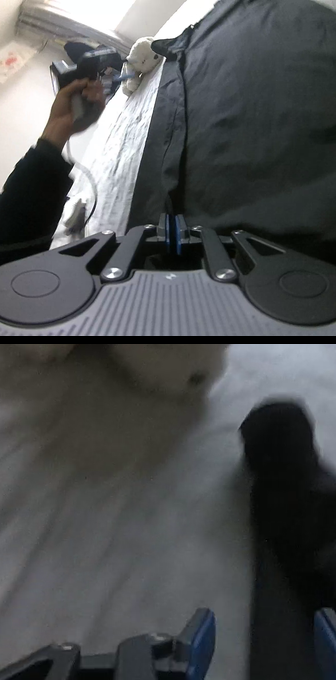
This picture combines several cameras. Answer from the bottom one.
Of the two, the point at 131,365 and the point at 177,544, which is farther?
the point at 131,365

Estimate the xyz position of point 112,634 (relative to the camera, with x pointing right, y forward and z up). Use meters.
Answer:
(-0.031, 0.221, -0.064)

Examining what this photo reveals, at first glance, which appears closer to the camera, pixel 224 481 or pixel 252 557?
pixel 252 557

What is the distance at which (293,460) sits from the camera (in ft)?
0.961

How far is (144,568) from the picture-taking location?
0.254 metres

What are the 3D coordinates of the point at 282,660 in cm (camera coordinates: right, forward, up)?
(6.3, 23.0, -8.6)

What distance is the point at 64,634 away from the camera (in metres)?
0.213

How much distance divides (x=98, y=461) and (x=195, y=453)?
81mm

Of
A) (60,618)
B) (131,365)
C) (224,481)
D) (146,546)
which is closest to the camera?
(60,618)

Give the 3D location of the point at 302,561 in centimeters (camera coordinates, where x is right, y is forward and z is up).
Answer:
(9.2, 28.2, -3.4)

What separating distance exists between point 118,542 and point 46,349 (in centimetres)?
19.7

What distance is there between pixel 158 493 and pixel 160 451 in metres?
0.045

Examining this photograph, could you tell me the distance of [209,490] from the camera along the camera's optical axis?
315mm

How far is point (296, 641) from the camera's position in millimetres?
240

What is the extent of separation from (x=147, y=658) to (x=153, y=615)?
147 mm

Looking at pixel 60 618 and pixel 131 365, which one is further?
pixel 131 365

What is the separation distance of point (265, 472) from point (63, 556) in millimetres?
155

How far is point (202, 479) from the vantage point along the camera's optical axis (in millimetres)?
321

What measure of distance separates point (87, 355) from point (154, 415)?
10.0 cm

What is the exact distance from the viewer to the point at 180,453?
0.333 metres

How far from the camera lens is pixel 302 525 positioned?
29.1 centimetres

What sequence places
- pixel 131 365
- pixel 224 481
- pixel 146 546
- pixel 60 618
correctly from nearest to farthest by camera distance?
pixel 60 618
pixel 146 546
pixel 224 481
pixel 131 365

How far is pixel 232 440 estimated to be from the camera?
365 millimetres
